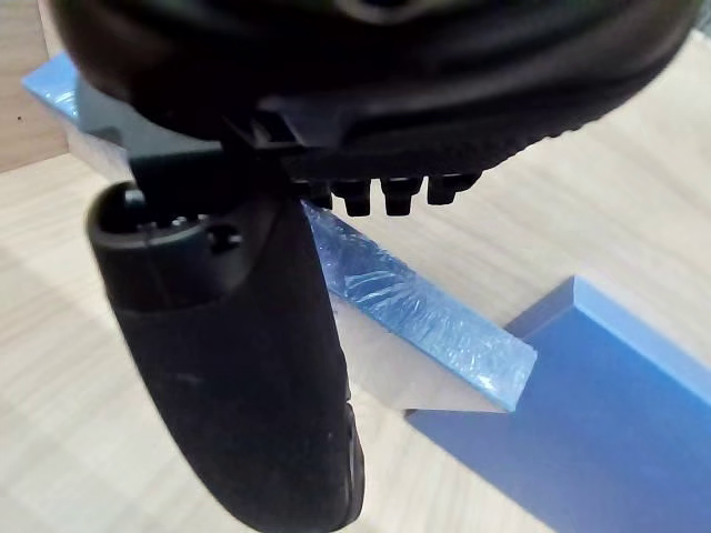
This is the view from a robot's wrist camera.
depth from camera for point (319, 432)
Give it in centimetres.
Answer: approximately 7.4 centimetres
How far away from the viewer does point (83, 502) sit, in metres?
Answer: approximately 0.222 metres
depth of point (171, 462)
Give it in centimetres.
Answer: approximately 26.2 centimetres
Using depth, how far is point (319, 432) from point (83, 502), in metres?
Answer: approximately 0.262 metres
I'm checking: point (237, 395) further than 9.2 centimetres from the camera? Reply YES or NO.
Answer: NO
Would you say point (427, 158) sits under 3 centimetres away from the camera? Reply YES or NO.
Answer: NO
